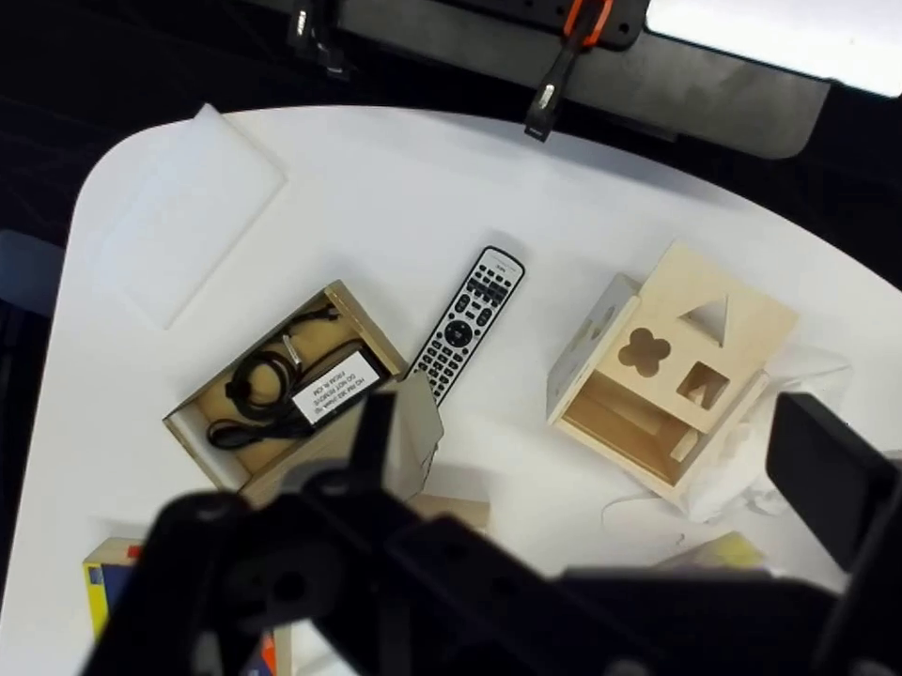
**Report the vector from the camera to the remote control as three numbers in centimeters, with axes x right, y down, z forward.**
[3.1, -4.5, 72.8]

